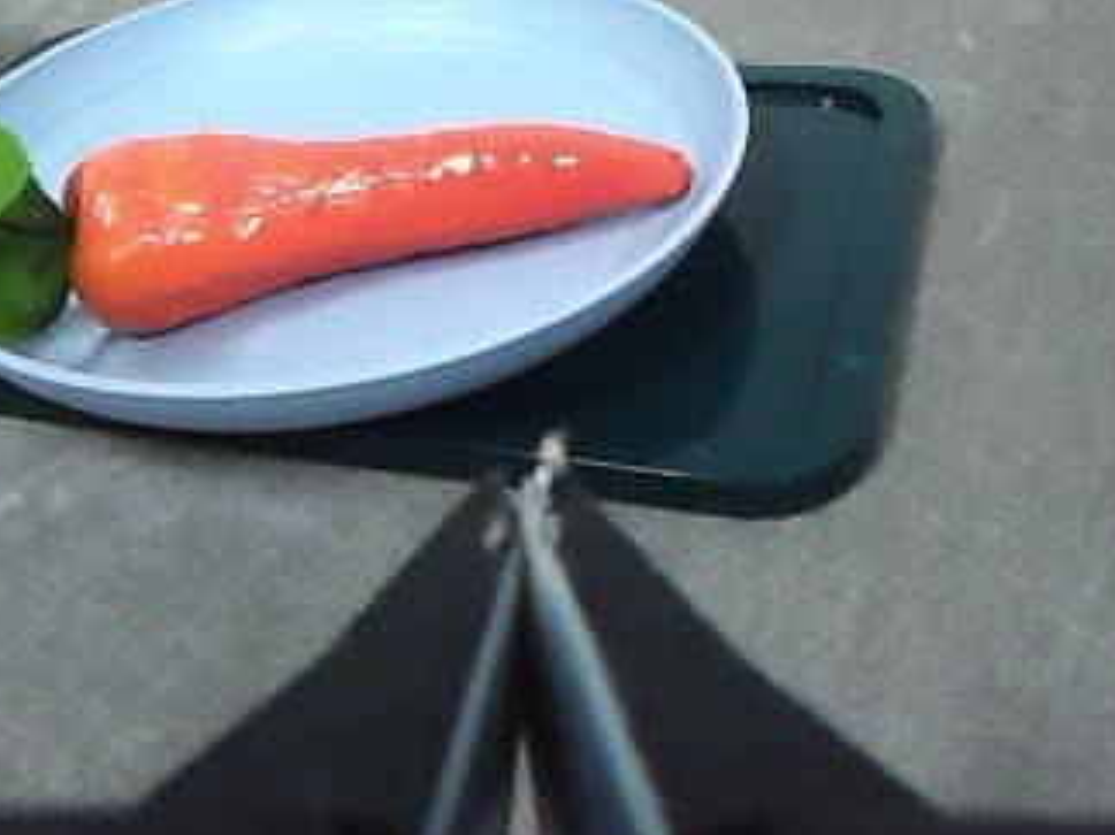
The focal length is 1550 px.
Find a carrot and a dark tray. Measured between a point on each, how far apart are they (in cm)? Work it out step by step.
Carrot: at (201, 219), depth ≈ 32.8 cm
Dark tray: at (730, 398), depth ≈ 31.6 cm
Difference in the image plane ≈ 11.6 cm
Depth difference = 32.8 − 31.6 = 1.2 cm
Straight-line distance = √(difference in the image plane² + depth difference²) = √(11.6² + 1.2²) = 11.7 cm
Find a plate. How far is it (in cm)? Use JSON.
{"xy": [395, 43], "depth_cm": 43.6}
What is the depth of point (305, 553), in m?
0.30
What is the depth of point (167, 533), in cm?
30.7
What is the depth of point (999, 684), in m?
0.26
